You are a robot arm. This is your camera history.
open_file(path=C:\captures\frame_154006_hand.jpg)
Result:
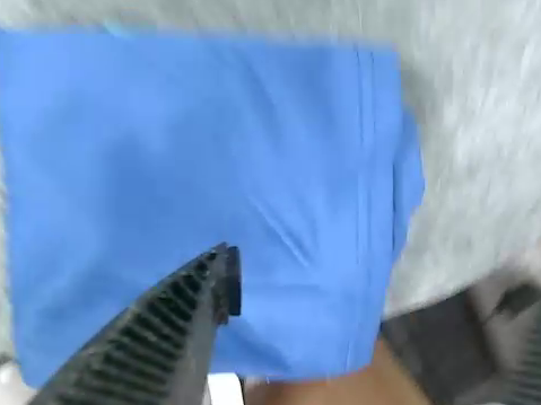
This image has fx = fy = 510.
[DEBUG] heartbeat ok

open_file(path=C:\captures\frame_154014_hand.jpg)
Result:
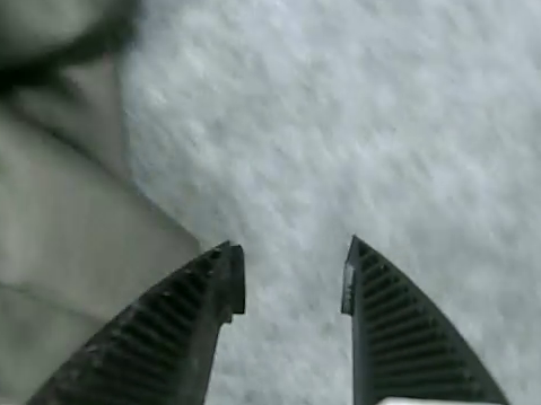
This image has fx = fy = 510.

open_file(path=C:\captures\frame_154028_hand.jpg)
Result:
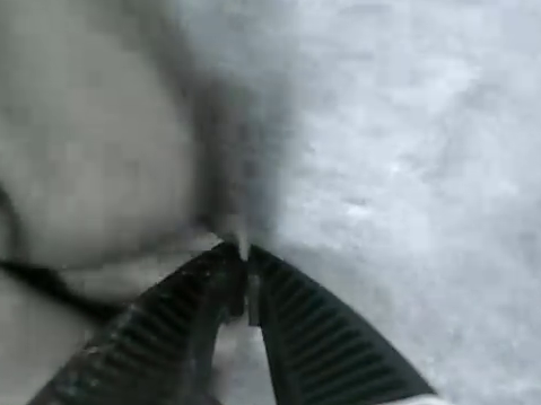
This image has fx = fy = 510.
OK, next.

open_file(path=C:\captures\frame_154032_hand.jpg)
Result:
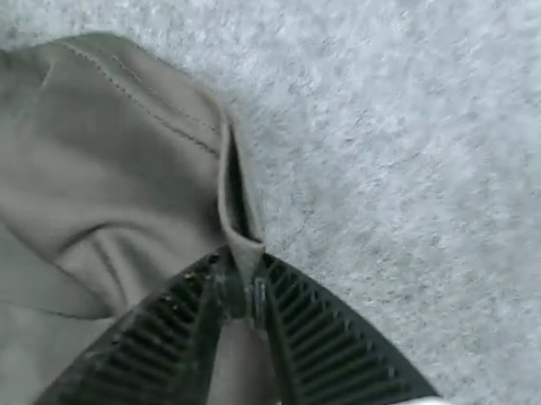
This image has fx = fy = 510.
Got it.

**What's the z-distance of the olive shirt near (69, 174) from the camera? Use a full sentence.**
Measured from the camera, the olive shirt near (69, 174) is 0.156 meters away.

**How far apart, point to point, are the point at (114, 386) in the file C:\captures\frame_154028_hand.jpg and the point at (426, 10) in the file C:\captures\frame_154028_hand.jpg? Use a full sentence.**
The actual distance between the point at (114, 386) in the file C:\captures\frame_154028_hand.jpg and the point at (426, 10) in the file C:\captures\frame_154028_hand.jpg is close to 0.084 meters.

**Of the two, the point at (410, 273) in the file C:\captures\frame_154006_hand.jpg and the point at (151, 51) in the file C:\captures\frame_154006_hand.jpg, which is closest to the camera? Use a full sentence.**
When the point at (410, 273) in the file C:\captures\frame_154006_hand.jpg and the point at (151, 51) in the file C:\captures\frame_154006_hand.jpg are compared by distance to the camera, the closer is the point at (151, 51) in the file C:\captures\frame_154006_hand.jpg.

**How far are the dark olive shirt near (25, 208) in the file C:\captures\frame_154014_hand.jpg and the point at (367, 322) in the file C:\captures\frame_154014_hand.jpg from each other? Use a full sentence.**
Measured in 3D, the distance from the dark olive shirt near (25, 208) in the file C:\captures\frame_154014_hand.jpg to the point at (367, 322) in the file C:\captures\frame_154014_hand.jpg is 0.105 meters.

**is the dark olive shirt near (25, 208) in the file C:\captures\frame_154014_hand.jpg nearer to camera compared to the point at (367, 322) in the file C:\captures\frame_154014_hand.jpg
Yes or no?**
No

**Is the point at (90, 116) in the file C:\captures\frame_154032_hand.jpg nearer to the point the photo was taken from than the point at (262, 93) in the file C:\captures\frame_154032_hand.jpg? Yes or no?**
Yes

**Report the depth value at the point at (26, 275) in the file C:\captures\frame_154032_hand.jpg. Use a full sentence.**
The range from the camera to the point at (26, 275) in the file C:\captures\frame_154032_hand.jpg is 0.160 meters.

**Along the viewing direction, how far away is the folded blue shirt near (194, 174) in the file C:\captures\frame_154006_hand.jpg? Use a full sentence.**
The depth of the folded blue shirt near (194, 174) in the file C:\captures\frame_154006_hand.jpg is 0.247 meters.

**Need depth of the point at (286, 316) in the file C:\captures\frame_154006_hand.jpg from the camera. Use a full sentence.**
The point at (286, 316) in the file C:\captures\frame_154006_hand.jpg appears at a camera distance of 0.269 meters.

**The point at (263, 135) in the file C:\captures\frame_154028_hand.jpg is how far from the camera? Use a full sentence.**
Relative to the camera, the point at (263, 135) in the file C:\captures\frame_154028_hand.jpg sits at a depth of 0.109 meters.

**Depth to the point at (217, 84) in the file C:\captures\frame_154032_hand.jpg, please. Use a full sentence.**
The camera sees the point at (217, 84) in the file C:\captures\frame_154032_hand.jpg at a depth of 0.180 meters.

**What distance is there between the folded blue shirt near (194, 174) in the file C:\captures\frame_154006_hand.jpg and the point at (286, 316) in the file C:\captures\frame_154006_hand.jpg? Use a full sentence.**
Measured point to point, the folded blue shirt near (194, 174) in the file C:\captures\frame_154006_hand.jpg and the point at (286, 316) in the file C:\captures\frame_154006_hand.jpg are 0.088 meters apart.

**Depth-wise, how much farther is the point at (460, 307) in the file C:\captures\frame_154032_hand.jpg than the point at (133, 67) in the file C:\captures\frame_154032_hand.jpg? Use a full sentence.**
Measured from the camera, the point at (460, 307) in the file C:\captures\frame_154032_hand.jpg sits behind the point at (133, 67) in the file C:\captures\frame_154032_hand.jpg by 0.059 meters.

